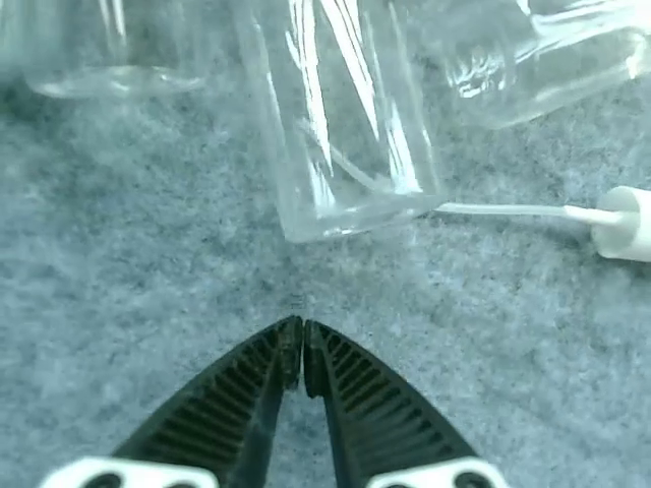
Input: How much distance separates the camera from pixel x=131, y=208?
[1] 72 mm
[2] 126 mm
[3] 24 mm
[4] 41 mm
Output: 2
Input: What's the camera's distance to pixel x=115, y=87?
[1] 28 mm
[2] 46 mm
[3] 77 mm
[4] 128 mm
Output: 4
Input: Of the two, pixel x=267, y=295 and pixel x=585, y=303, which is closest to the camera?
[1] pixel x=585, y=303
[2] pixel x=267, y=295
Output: 2
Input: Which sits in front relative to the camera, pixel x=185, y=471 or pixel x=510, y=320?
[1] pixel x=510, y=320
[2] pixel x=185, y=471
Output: 2
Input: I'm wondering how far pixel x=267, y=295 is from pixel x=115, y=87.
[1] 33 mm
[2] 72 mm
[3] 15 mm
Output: 2
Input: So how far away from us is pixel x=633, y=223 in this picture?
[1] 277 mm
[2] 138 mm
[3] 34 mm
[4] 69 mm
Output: 2
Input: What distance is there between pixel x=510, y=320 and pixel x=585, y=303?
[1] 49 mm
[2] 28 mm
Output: 2
